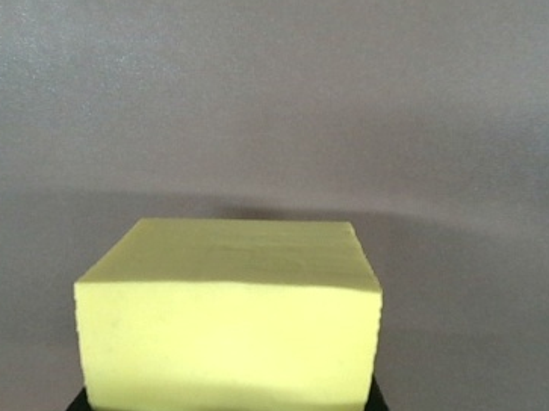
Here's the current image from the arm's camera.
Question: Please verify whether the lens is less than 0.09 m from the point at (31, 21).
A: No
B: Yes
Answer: A

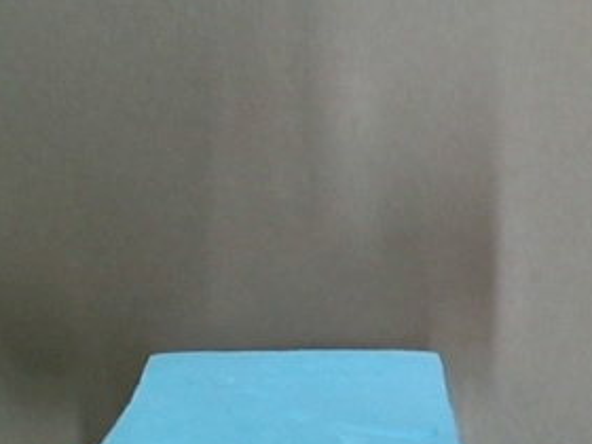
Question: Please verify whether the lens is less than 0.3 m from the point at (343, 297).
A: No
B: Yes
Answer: B

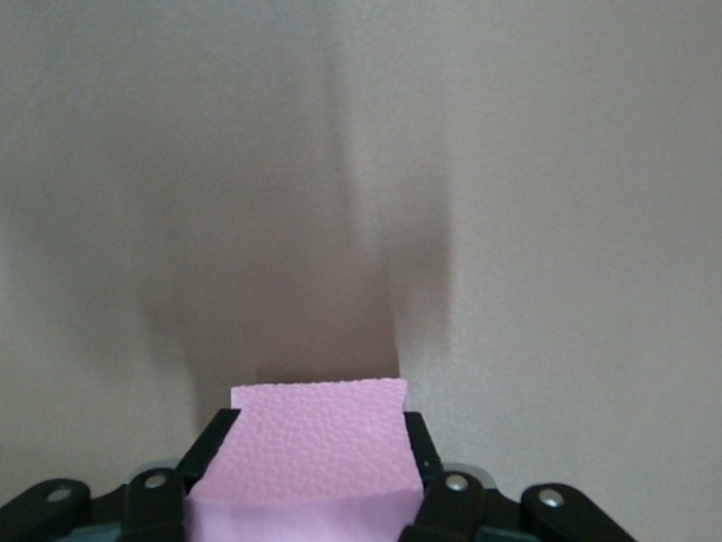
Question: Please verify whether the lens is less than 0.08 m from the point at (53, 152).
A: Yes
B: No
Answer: B

